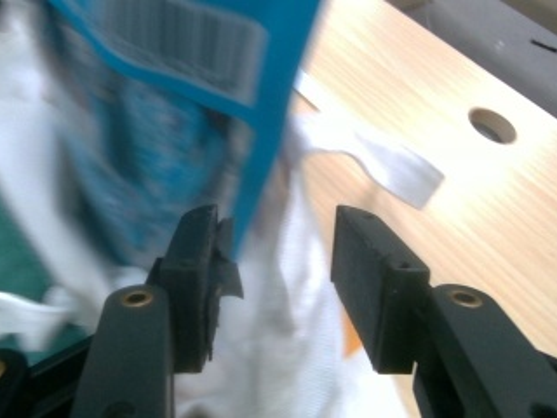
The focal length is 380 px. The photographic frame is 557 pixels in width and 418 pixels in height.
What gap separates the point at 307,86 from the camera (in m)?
0.364

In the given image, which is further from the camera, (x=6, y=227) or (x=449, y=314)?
(x=6, y=227)

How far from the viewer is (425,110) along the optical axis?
386 millimetres

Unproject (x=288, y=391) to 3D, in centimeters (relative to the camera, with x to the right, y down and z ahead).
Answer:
(0.5, 9.7, 20.4)

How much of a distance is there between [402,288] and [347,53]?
38.5 cm

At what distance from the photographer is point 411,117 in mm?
376

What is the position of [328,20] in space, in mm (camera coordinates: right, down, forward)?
(56, -217, 441)

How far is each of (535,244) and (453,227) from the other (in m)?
0.070

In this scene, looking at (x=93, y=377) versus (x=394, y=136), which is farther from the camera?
(x=394, y=136)

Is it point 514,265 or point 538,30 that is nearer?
point 514,265

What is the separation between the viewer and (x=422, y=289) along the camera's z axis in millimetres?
75

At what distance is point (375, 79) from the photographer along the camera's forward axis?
397mm

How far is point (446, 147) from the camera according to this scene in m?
0.362

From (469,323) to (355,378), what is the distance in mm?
177

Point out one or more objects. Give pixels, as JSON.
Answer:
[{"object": "snack bag", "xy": [161, 105]}]

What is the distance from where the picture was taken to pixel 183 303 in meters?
0.072

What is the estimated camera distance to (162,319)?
0.061 m

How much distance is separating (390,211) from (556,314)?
132mm
